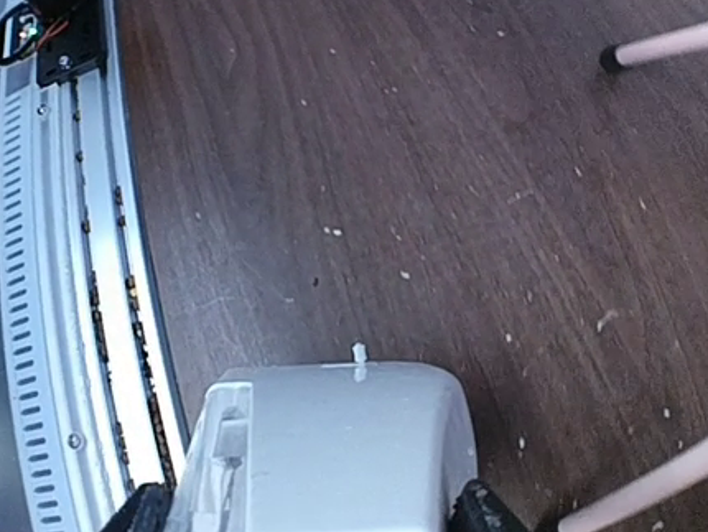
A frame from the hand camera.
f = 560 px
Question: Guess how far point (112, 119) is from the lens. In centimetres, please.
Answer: 40.1cm

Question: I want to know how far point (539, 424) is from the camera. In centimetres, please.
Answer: 30.0cm

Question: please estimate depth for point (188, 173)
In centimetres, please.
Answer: 37.6cm

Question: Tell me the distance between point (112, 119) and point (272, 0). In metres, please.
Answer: 0.161m

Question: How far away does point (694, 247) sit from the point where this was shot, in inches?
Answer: 12.4in

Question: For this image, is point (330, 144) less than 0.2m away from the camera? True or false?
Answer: False

